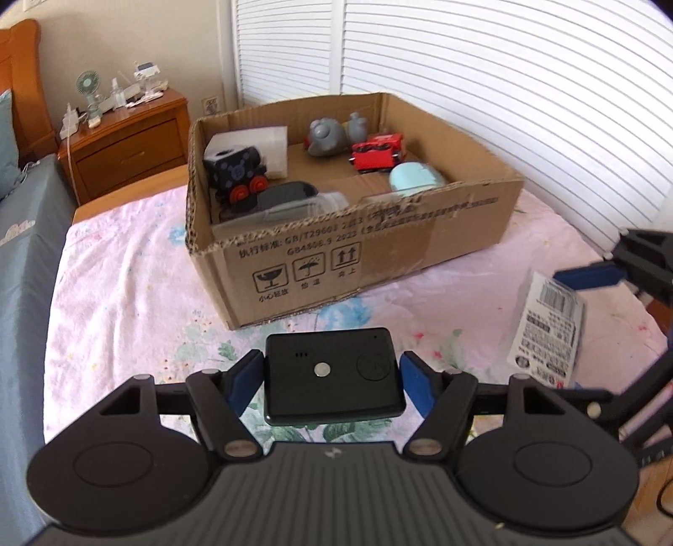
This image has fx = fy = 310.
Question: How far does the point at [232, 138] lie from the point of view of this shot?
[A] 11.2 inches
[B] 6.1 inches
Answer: [A] 11.2 inches

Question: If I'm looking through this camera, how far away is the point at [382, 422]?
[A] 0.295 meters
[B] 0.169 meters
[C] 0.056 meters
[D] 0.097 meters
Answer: [B] 0.169 meters

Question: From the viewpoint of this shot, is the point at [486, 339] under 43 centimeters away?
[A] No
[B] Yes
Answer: [B] Yes

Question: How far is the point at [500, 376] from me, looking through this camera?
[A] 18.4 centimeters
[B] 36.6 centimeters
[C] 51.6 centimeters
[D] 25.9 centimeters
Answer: [A] 18.4 centimeters

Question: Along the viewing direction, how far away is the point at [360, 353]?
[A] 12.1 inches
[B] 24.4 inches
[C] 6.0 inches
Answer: [C] 6.0 inches

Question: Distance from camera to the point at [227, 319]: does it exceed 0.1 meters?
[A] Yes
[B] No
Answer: [A] Yes

